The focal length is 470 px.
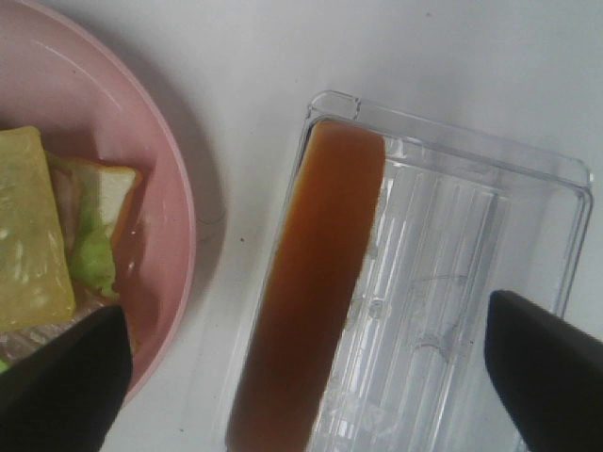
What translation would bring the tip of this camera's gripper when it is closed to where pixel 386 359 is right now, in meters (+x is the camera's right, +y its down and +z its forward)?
(0.048, 0.054, 0.147)

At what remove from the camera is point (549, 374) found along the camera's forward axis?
0.310ft

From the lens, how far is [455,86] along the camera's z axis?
0.262m

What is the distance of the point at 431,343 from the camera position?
0.271 metres

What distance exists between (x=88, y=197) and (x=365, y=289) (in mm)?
150

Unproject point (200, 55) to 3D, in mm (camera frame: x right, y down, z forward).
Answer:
(-51, -78, 239)

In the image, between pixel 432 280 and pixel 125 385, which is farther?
pixel 432 280

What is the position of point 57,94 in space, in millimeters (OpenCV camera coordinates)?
(-118, -56, 231)

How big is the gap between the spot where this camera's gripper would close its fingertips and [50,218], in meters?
0.129

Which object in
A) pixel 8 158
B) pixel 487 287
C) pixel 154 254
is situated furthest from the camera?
pixel 487 287

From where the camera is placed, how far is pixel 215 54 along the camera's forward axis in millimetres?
240

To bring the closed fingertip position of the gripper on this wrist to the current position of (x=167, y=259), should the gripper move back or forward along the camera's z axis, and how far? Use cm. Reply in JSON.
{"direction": "forward", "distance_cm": 10.7}

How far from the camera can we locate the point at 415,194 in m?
0.265

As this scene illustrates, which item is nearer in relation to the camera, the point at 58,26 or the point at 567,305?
the point at 58,26

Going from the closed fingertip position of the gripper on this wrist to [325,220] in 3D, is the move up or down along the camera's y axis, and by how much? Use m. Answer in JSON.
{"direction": "up", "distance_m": 0.028}

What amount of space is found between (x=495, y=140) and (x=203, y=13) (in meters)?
0.172

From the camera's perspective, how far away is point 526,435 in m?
0.105

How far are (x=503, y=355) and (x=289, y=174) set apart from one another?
15.6 centimetres

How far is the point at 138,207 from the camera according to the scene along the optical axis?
0.228m

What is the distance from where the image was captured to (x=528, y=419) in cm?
10.3

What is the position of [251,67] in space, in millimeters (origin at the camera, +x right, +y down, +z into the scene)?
(-26, -73, 243)

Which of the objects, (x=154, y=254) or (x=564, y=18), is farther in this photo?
(x=564, y=18)

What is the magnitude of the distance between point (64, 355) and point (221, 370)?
16.9 cm

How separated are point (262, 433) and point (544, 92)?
0.801ft

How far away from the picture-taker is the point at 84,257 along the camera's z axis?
8.11 inches

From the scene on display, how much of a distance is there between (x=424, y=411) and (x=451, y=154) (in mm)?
146

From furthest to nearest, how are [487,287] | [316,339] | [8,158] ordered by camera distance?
[487,287]
[8,158]
[316,339]
